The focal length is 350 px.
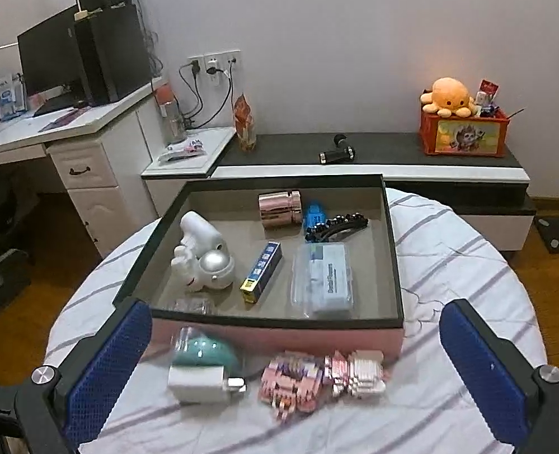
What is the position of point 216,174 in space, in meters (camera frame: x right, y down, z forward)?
(-0.235, -0.194, 1.255)

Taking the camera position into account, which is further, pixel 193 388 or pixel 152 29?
pixel 152 29

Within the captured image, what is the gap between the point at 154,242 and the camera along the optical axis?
0.401 meters

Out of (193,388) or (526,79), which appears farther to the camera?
(526,79)

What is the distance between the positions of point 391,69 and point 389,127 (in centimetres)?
24.9

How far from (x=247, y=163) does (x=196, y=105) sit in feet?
1.422

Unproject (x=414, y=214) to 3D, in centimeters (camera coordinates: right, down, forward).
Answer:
(18.2, -1.5, 44.2)

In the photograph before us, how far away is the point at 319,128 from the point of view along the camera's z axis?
4.676ft

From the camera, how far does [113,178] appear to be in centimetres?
114.1

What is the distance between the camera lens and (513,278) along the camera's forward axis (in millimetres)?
334

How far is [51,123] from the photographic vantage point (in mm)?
1146

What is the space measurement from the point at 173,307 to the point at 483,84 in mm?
1375

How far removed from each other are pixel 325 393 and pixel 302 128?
4.251 ft

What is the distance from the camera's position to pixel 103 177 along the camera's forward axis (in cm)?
114.1

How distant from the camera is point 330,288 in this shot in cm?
32.7

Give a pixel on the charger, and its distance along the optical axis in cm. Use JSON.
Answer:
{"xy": [205, 383], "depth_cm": 26.3}

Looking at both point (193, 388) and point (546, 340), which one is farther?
point (546, 340)

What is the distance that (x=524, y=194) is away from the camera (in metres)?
1.031
